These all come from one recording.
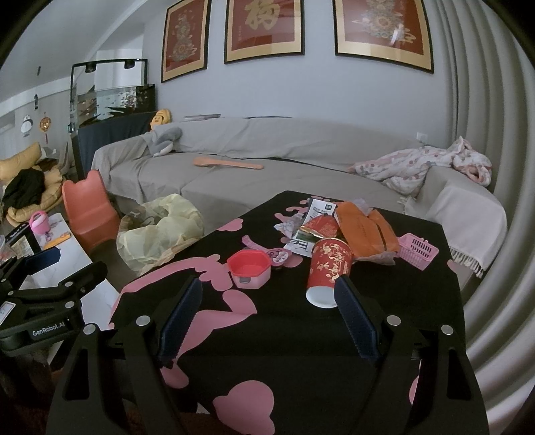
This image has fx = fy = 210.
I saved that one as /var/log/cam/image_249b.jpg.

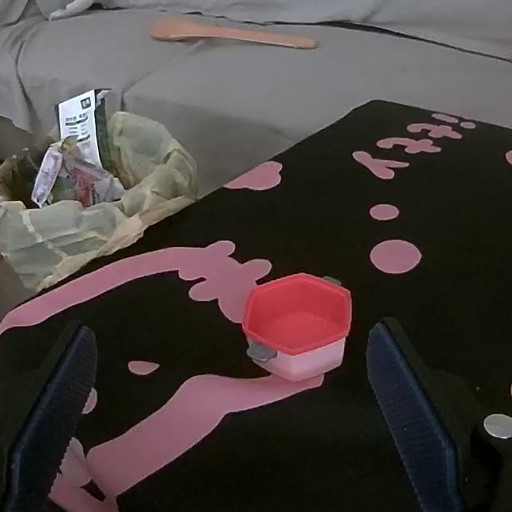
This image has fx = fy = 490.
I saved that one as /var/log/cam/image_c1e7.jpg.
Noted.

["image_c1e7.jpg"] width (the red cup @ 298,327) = 6 centimeters
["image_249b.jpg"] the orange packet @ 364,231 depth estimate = 34 centimeters
